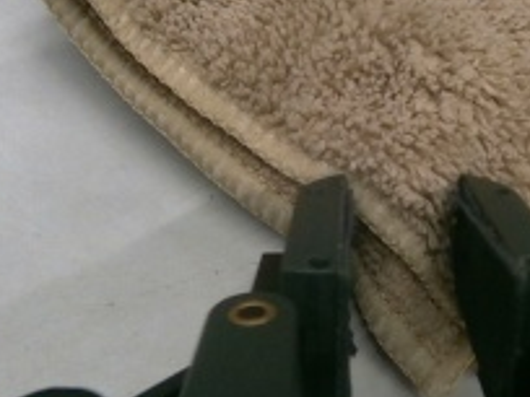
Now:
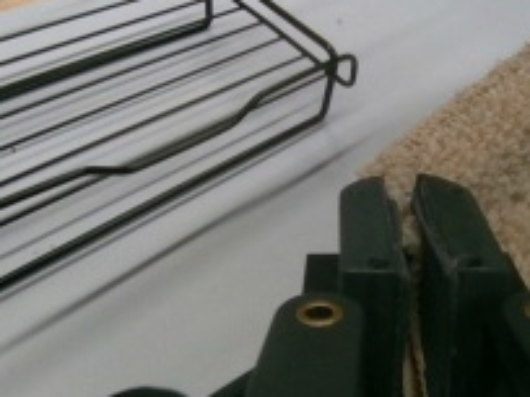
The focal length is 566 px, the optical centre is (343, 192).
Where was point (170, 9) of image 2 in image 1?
out of view
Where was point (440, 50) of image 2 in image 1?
out of view
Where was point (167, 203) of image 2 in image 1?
out of view
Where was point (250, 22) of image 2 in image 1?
out of view
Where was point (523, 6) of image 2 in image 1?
out of view
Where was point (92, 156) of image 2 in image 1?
out of view
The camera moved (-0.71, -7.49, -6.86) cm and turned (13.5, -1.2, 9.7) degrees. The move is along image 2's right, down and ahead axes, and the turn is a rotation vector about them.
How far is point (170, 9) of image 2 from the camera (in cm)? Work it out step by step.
In image 1: out of view, so can't triangulate
Depth by eye ≈ 36.3 cm
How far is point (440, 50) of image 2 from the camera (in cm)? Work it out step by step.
In image 1: out of view, so can't triangulate
Depth by eye ≈ 37.7 cm
